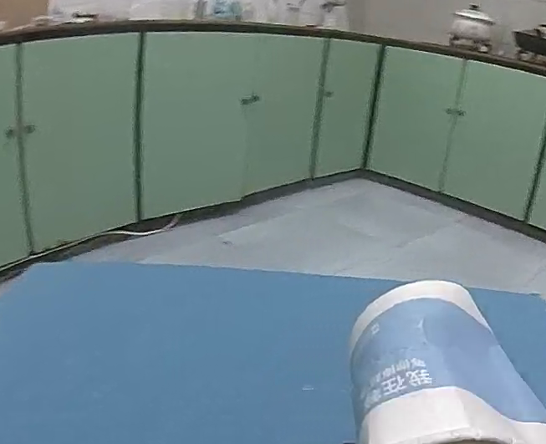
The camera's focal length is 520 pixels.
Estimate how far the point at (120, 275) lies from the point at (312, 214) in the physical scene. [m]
~1.687 meters
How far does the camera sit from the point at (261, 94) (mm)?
About 2066 millimeters.
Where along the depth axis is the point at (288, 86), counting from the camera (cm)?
I'd estimate 216.0 centimeters.
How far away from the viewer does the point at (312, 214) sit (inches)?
Roughly 85.3 inches from the viewpoint.
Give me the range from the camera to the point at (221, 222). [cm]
204.0 centimeters or so.
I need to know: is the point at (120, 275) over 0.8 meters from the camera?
No
